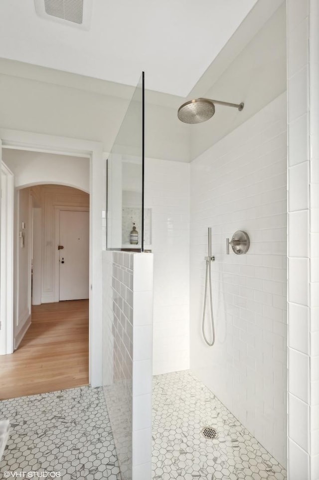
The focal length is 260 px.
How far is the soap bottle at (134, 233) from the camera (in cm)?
129.2
